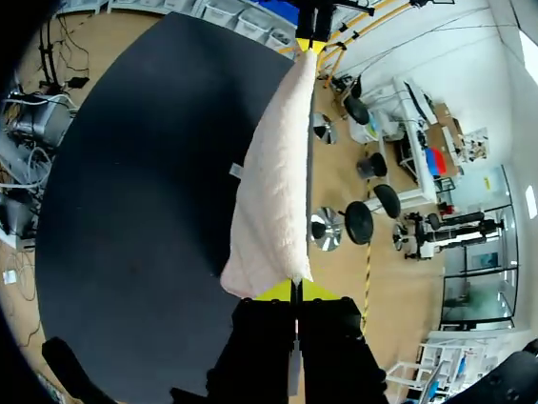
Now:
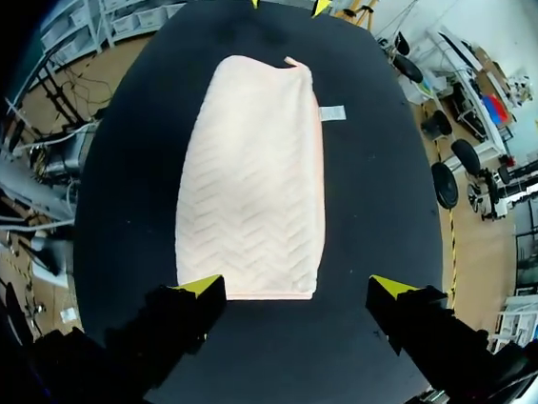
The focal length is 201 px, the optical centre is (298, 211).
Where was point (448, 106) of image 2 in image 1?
[394, 149]
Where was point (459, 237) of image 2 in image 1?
[375, 271]
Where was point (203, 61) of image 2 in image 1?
[153, 93]
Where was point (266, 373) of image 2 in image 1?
[150, 334]
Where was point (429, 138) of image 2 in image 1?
[362, 176]
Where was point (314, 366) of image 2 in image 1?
[183, 338]
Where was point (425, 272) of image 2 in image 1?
hidden
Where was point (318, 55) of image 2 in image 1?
[243, 101]
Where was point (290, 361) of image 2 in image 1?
[166, 329]
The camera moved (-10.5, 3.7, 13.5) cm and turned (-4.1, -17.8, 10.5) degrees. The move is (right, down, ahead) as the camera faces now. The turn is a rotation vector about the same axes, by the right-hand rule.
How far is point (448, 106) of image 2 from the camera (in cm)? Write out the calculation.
In image 1: (394, 149)
Lens distortion: too large to triangulate
Depth by eye ≈ 181.4 cm
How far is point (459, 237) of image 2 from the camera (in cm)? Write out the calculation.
In image 1: (375, 271)
Lens distortion: too large to triangulate
Depth by eye ≈ 140.1 cm
